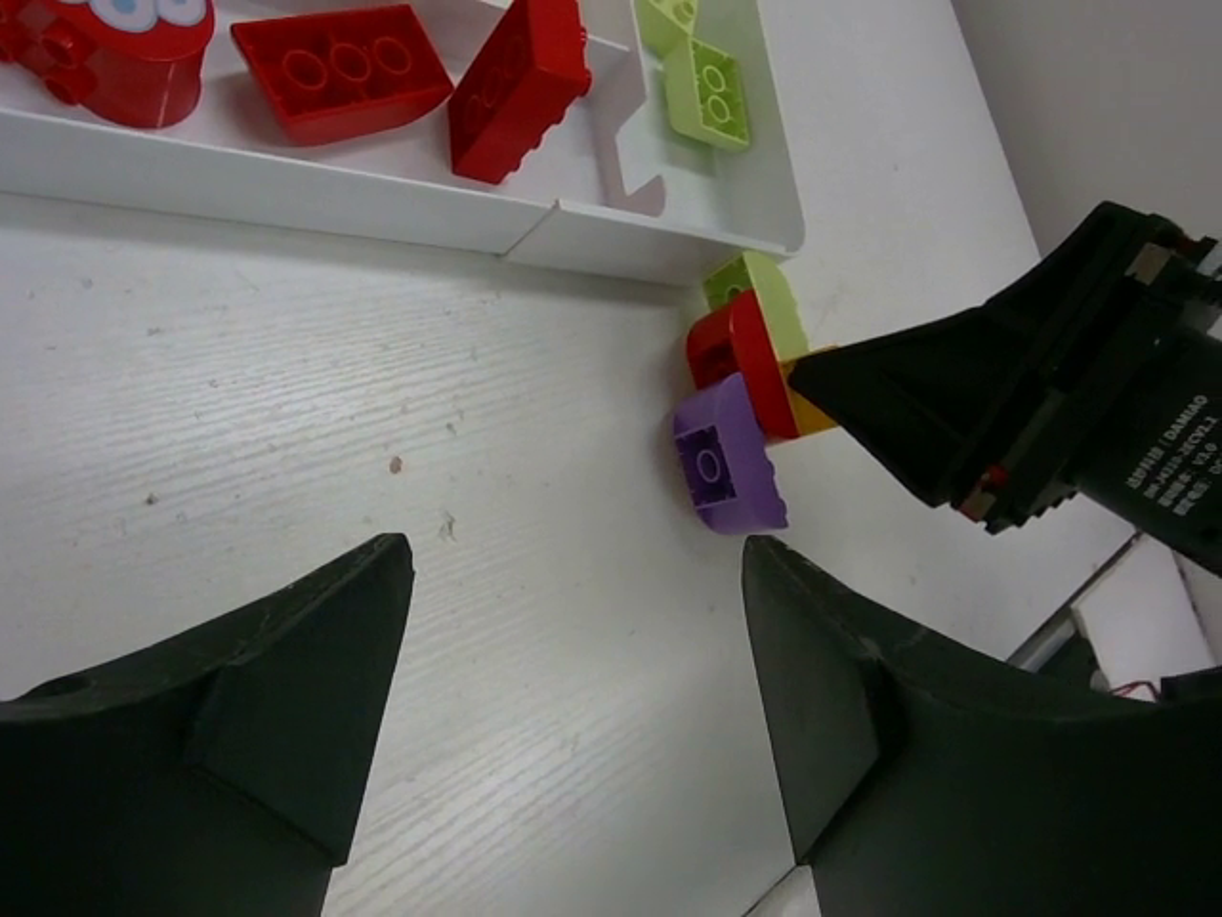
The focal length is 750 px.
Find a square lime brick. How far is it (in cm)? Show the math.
Pixel: (707, 106)
Opposite edges: (697, 41), (711, 143)
Size in pixels = √((711 − 697)² + (143 − 41)²) = 103 px
Actual size ≈ 4.9 cm
Distance = focal length × actual size / size in pixels = 750 × 4.9 / 103 = 35.7 cm
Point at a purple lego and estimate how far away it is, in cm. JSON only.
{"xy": [718, 438], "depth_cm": 29.2}
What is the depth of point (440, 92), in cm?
25.1
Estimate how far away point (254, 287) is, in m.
0.229
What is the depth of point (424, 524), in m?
0.246
